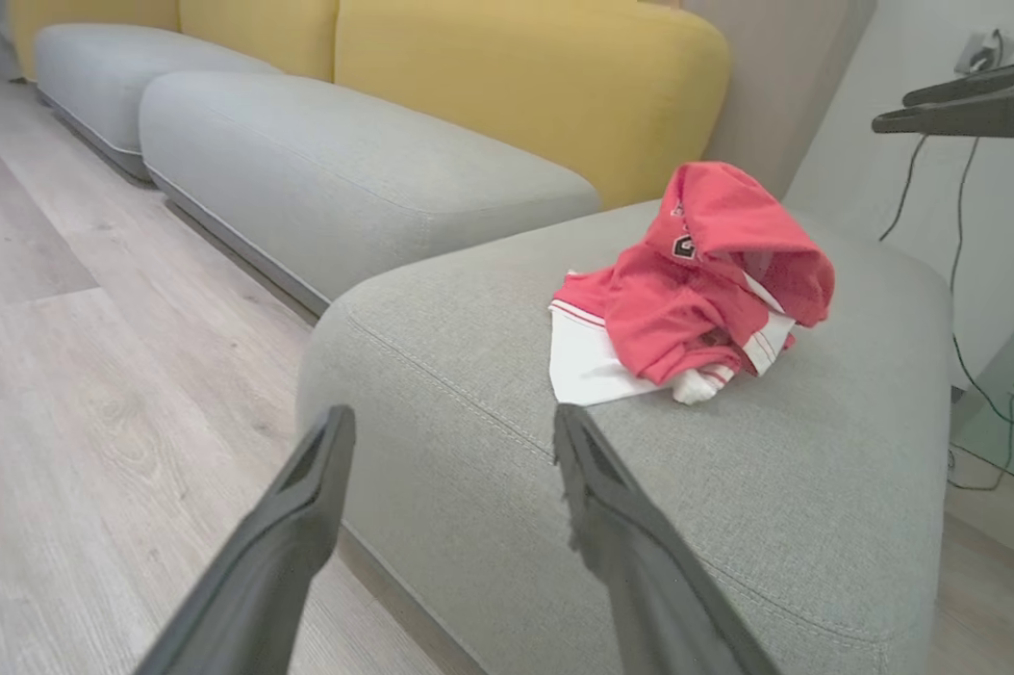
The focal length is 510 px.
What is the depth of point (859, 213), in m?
1.17
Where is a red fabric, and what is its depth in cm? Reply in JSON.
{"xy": [676, 303], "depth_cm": 38.7}
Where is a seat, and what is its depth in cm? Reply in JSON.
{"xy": [791, 471], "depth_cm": 35.7}
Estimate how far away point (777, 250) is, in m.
0.35
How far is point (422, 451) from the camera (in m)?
0.42
